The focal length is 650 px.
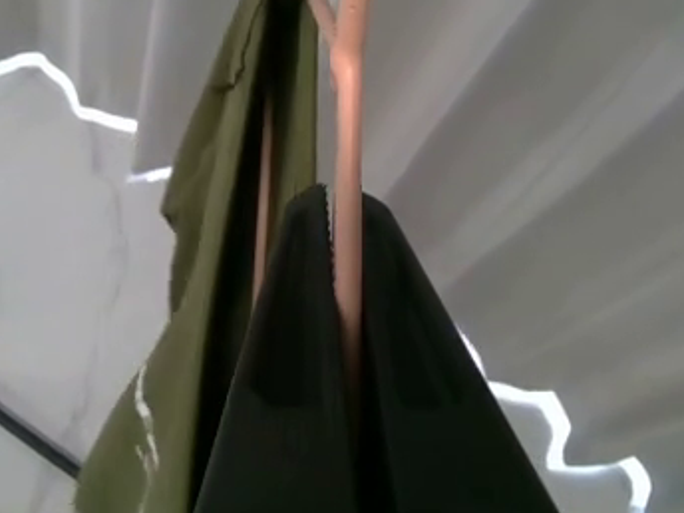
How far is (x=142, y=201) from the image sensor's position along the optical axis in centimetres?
120.8

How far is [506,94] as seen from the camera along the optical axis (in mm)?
811

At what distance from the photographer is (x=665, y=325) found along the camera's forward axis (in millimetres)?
974

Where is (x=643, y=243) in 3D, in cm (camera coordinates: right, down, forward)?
(39.1, -1.9, 88.2)

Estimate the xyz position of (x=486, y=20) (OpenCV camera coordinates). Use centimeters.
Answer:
(16.6, -27.4, 75.3)

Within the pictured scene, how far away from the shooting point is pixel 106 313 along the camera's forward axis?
1093mm

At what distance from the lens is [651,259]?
2.940 feet

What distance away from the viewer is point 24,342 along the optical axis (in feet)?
3.35

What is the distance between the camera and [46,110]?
121.7cm

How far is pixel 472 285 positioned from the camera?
1102mm

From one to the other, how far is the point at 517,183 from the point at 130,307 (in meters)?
0.67

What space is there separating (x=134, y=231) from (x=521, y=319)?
0.70 m

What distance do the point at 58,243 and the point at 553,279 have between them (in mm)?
831

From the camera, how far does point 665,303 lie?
0.94 m

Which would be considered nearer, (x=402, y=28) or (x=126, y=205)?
(x=402, y=28)

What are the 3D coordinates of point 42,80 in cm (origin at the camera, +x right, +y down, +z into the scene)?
(-60.5, -35.7, 123.6)

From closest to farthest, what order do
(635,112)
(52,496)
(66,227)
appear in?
1. (635,112)
2. (52,496)
3. (66,227)

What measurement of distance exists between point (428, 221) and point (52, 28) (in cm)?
77.8

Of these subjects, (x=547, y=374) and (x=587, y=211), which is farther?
(x=547, y=374)

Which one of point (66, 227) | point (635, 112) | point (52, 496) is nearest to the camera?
point (635, 112)

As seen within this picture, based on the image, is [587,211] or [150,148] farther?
[150,148]

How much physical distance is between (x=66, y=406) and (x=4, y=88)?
25.51 inches

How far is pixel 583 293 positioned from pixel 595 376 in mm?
232
